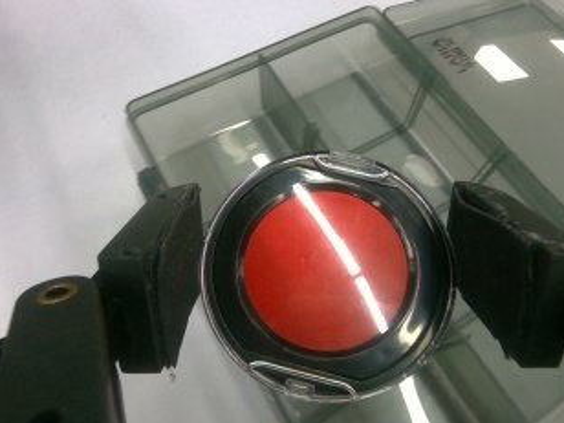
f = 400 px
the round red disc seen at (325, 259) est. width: 35 mm
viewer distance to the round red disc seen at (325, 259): 86 mm
